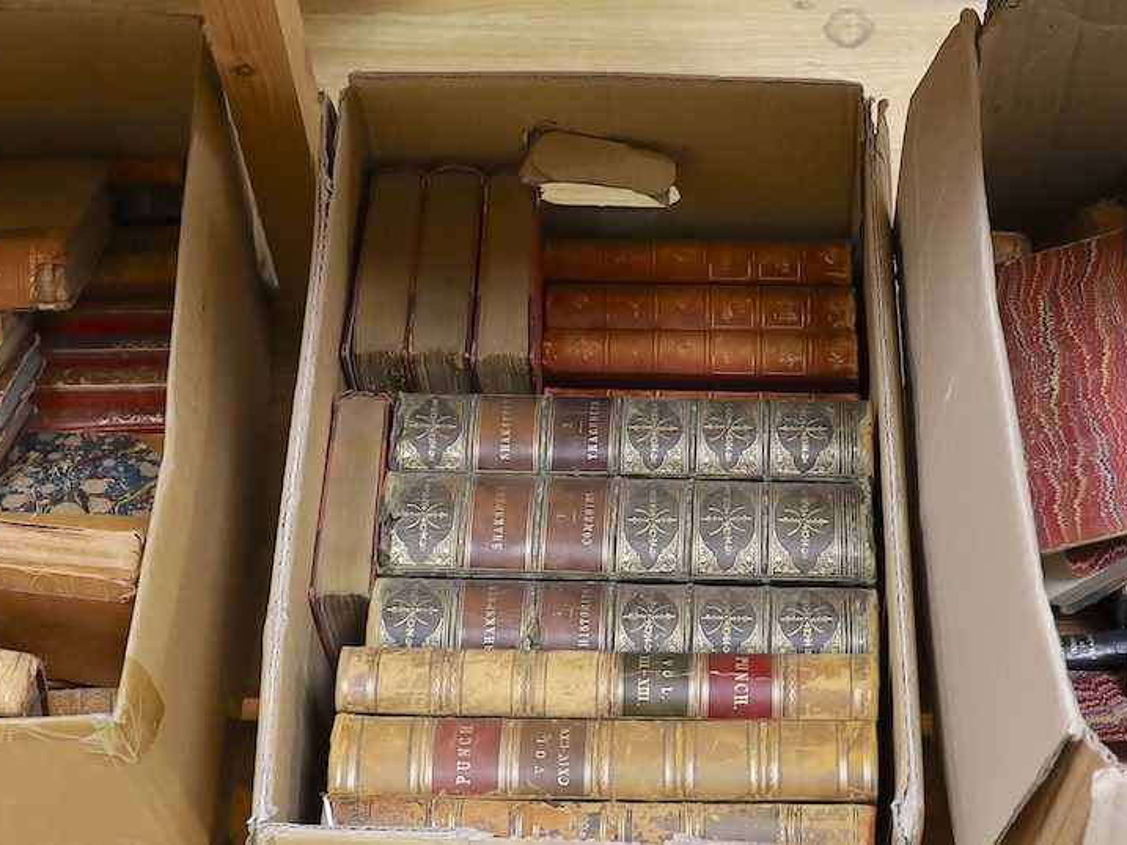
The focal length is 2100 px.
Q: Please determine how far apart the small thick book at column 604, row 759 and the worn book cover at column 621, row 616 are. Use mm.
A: 70mm
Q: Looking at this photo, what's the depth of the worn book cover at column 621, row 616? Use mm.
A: 928mm
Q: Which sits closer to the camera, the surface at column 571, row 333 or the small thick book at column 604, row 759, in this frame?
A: the small thick book at column 604, row 759
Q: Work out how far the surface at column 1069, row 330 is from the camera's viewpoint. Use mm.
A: 930mm
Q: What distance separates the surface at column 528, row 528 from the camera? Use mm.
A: 938mm
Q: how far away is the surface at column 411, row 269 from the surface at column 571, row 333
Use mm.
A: 83mm
